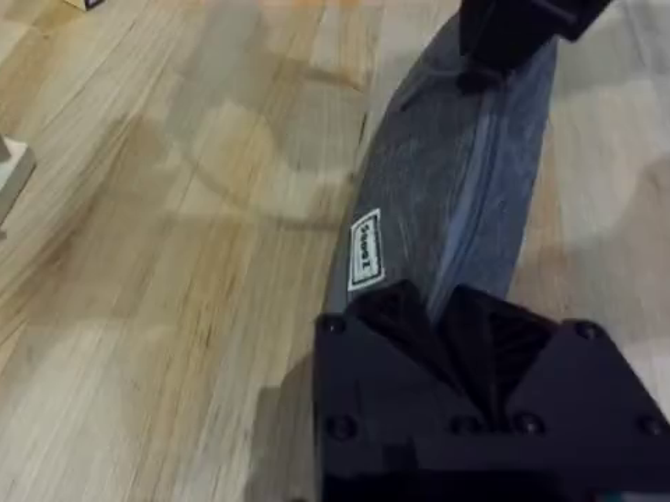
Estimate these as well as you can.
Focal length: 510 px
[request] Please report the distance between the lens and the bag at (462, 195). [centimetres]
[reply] 21 cm
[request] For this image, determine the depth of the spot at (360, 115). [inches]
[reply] 13 in
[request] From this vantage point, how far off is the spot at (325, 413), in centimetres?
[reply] 11 cm
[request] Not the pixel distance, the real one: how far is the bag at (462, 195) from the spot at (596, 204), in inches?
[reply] 7 in
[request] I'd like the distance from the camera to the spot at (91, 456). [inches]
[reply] 8 in
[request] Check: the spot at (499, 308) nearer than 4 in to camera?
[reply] no
